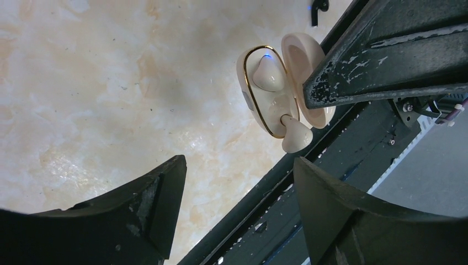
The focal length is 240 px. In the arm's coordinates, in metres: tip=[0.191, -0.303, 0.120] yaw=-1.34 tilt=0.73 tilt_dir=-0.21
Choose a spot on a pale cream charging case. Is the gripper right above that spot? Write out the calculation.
Pale cream charging case: at (270, 83)
Spot straight below the gripper: (201, 129)
Offset right in the image: about 0.010 m
Offset up in the image: about 0.050 m
Image right, in the arm's axes = (cos(yaw), sin(yaw)) = (cos(-1.34), sin(-1.34)) = (0.229, -0.973)
Image up, in the arm's axes = (-sin(yaw), cos(yaw)) = (0.973, 0.229)
Move = offset right * image right + offset up * image up = 0.010 * (0.229, -0.973) + 0.050 * (0.973, 0.229) = (0.051, 0.002) m
New position = tip + move = (0.191, -0.303) + (0.051, 0.002) = (0.242, -0.301) m
Distance to move = sqrt(0.051^2 + 0.002^2) = 0.051 m
Lined up (within 0.02 m)? 0.051 >= 0.02, so no
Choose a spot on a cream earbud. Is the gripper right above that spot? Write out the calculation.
Cream earbud: at (298, 136)
Spot straight below the gripper: (201, 129)
Offset right in the image: about 0.024 m
Offset up in the image: about 0.022 m (as if seen from straight overhead; perspective puts the point's pixel below the landing spot)
Image right, in the arm's axes = (cos(yaw), sin(yaw)) = (cos(-1.34), sin(-1.34)) = (0.229, -0.973)
Image up, in the arm's axes = (-sin(yaw), cos(yaw)) = (0.973, 0.229)
Move = offset right * image right + offset up * image up = 0.024 * (0.229, -0.973) + 0.022 * (0.973, 0.229) = (0.027, -0.018) m
New position = tip + move = (0.191, -0.303) + (0.027, -0.018) = (0.218, -0.321) m
Distance to move = sqrt(0.027^2 + (-0.018)^2) = 0.032 m
Lined up (within 0.02 m)? 0.032 >= 0.02, so no
